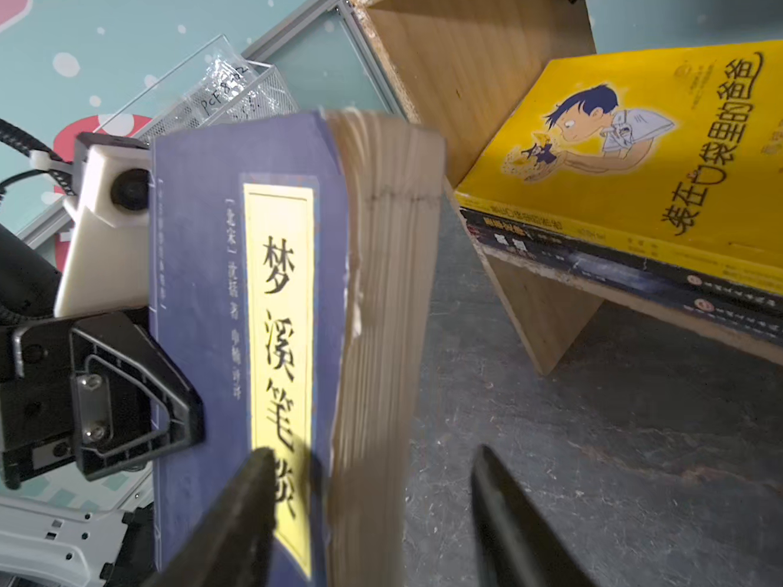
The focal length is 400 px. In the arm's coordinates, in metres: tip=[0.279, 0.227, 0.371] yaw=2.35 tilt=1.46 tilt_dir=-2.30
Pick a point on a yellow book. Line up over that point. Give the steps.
Yellow book: at (730, 162)
Going straight down, the gripper lands at: (367, 475)
Gap right in the image ≈ 0.172 m
Gap up in the image ≈ 0.141 m
Image right, in the arm's axes = (cos(yaw), sin(yaw)) = (cos(2.35), sin(2.35)) = (-0.703, 0.711)
Image up, in the arm's axes = (-sin(yaw), cos(yaw)) = (-0.711, -0.703)
Move = gap right × image right + gap up × image up = 0.172 × (-0.703, 0.711) + 0.141 × (-0.711, -0.703) = (-0.221, 0.023) m
Target = tip + move = (0.279, 0.227) + (-0.221, 0.023) = (0.058, 0.250) m
Length of the move = √((-0.221)² + 0.023²) = 0.222 m
Already lined up (within 0.02 m)? 0.222 ≥ 0.02, so no
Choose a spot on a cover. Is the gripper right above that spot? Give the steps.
Cover: at (250, 187)
Going straight down, the gripper lands at: (367, 475)
Gap right in the image ≈ -0.005 m
Gap up in the image ≈ 0.047 m
Image right, in the arm's axes = (cos(yaw), sin(yaw)) = (cos(2.35), sin(2.35)) = (-0.703, 0.711)
Image up, in the arm's axes = (-sin(yaw), cos(yaw)) = (-0.711, -0.703)
Move = gap right × image right + gap up × image up = -0.005 × (-0.703, 0.711) + 0.047 × (-0.711, -0.703) = (-0.030, -0.037) m
Target = tip + move = (0.279, 0.227) + (-0.030, -0.037) = (0.249, 0.190) m
Length of the move = √((-0.030)² + (-0.037)²) = 0.048 m
Lined up (within 0.02 m)? 0.048 ≥ 0.02, so no
